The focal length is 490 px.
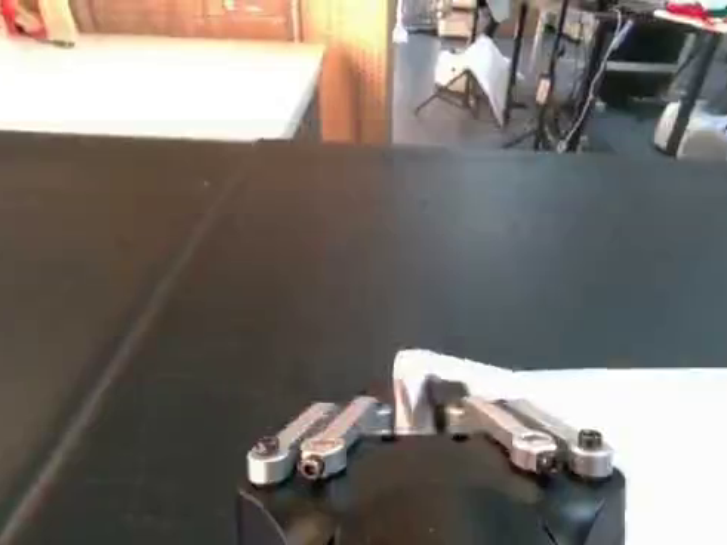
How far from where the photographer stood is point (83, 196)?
427mm

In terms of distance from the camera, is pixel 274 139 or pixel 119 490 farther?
pixel 274 139

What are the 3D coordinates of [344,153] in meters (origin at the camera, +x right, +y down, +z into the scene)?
(-0.019, -0.124, 0.512)

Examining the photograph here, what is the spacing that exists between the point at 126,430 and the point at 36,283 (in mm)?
152

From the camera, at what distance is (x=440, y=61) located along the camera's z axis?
3.80 meters

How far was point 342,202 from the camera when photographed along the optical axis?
426 millimetres

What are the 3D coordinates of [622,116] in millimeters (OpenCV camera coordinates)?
(1895, -1141, 3446)

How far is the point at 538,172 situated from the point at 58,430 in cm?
44.1

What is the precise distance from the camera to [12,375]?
10.33 inches

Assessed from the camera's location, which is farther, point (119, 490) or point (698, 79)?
point (698, 79)

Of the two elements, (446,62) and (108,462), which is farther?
(446,62)

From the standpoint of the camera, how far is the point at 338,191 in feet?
1.45

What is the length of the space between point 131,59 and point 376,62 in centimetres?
43.5

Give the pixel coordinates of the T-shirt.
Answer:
(692, 430)

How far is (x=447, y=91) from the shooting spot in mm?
3658

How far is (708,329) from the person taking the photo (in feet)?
0.97

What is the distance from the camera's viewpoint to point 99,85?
0.74 metres

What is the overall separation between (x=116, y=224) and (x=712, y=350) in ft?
1.40
